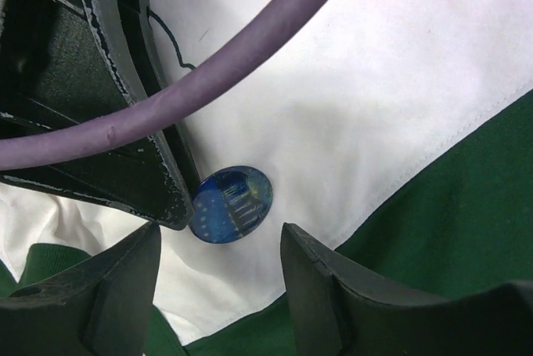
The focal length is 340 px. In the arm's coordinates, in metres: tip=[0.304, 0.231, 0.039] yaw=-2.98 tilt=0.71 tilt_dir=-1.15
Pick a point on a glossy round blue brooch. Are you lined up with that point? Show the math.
Glossy round blue brooch: at (232, 201)
Where the gripper would land if lowered vertically: (226, 220)
Gap right in the image ≈ 0.004 m
Gap up in the image ≈ 0.010 m
Image right, in the arm's axes = (cos(yaw), sin(yaw)) = (cos(-2.98), sin(-2.98)) = (-0.987, -0.161)
Image up, in the arm's axes = (-sin(yaw), cos(yaw)) = (0.161, -0.987)
Move = gap right × image right + gap up × image up = 0.004 × (-0.987, -0.161) + 0.010 × (0.161, -0.987) = (-0.002, -0.011) m
Target = tip + move = (0.304, 0.231) + (-0.002, -0.011) = (0.302, 0.220) m
Distance to move = √((-0.002)² + (-0.011)²) = 0.011 m
Lined up (within 0.02 m)? 0.011 < 0.02, so yes
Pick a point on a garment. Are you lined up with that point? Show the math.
Garment: at (415, 178)
Where the gripper would land if lowered vertically: (226, 220)
Gap right in the image ≈ 0.085 m
Gap up in the image ≈ 0.022 m
Image right, in the arm's axes = (cos(yaw), sin(yaw)) = (cos(-2.98), sin(-2.98)) = (-0.987, -0.161)
Image up, in the arm's axes = (-sin(yaw), cos(yaw)) = (0.161, -0.987)
Move = gap right × image right + gap up × image up = 0.085 × (-0.987, -0.161) + 0.022 × (0.161, -0.987) = (-0.080, -0.035) m
Target = tip + move = (0.304, 0.231) + (-0.080, -0.035) = (0.224, 0.196) m
Distance to move = √((-0.080)² + (-0.035)²) = 0.087 m
Lined up (within 0.02 m)? 0.087 ≥ 0.02, so no
